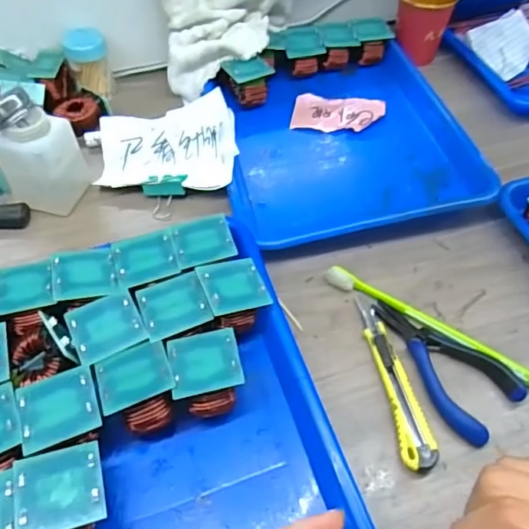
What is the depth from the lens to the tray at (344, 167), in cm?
55.3
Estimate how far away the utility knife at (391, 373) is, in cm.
38.6
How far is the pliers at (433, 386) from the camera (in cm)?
39.2
